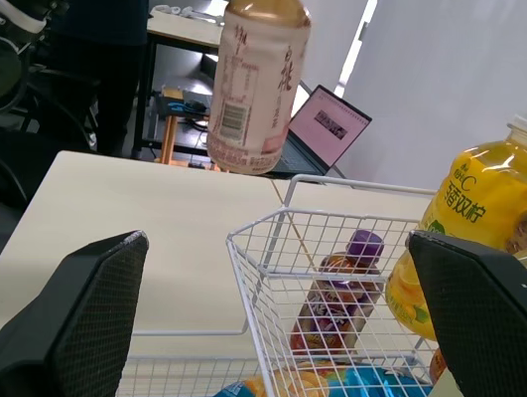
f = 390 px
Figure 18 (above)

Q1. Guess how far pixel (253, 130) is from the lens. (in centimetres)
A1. Approximately 26.0 cm.

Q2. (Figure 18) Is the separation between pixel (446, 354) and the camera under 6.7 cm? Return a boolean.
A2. False

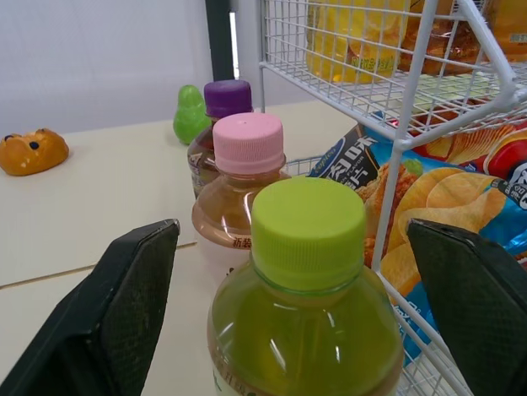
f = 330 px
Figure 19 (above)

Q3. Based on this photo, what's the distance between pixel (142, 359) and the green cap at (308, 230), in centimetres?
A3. Approximately 4.5 cm.

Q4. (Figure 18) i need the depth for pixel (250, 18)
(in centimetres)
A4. Approximately 23.1 cm.

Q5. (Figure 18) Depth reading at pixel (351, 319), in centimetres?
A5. Approximately 37.3 cm.

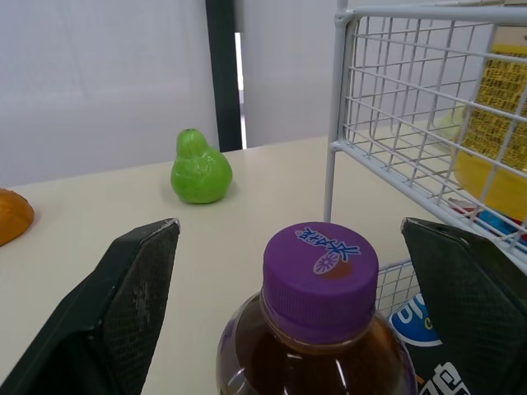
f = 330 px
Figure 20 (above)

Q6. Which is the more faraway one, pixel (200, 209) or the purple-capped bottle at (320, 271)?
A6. Pixel (200, 209).

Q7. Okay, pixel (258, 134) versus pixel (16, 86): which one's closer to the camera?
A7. Pixel (16, 86).

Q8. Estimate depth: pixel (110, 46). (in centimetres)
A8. Approximately 54.4 cm.

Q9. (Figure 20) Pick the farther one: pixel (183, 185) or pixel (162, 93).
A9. Pixel (162, 93).

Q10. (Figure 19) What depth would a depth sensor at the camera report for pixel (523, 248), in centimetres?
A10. Approximately 18.1 cm.

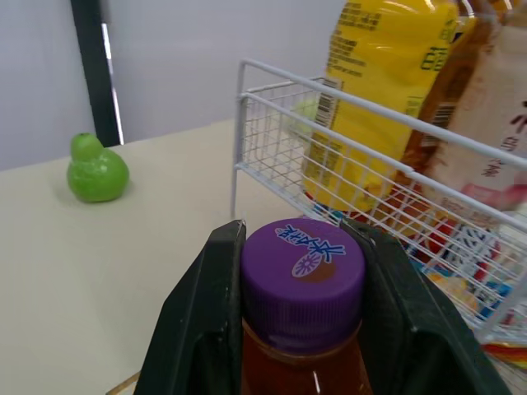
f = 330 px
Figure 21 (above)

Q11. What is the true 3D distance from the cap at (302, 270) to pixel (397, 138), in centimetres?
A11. Approximately 14.5 cm.

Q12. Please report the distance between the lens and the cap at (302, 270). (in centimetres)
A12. Approximately 7.3 cm.

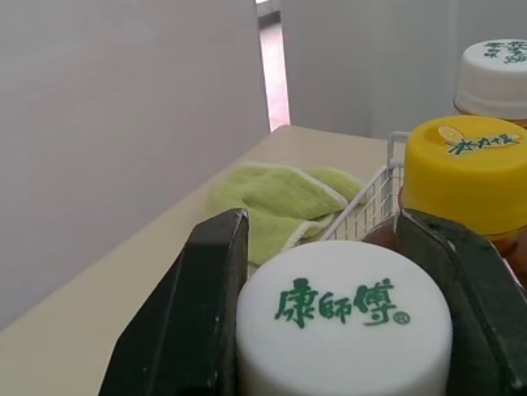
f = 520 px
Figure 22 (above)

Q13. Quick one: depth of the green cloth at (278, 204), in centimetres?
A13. Approximately 53.8 cm.

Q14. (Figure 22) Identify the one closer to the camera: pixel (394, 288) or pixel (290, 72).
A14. Pixel (394, 288).

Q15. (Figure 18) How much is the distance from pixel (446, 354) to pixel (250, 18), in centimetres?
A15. Approximately 20.7 cm.

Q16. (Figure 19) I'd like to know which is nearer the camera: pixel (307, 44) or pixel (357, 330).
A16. Pixel (357, 330).

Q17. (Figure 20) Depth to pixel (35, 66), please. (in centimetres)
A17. Approximately 52.3 cm.

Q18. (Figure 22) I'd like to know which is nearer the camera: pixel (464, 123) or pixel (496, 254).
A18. Pixel (496, 254).

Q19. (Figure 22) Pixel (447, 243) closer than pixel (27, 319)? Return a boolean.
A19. True

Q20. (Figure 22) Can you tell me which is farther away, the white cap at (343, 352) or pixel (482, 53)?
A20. Pixel (482, 53).

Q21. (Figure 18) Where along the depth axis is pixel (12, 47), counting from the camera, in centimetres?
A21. Approximately 30.4 cm.

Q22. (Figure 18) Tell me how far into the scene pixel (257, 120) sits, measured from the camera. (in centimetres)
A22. Approximately 25.8 cm.

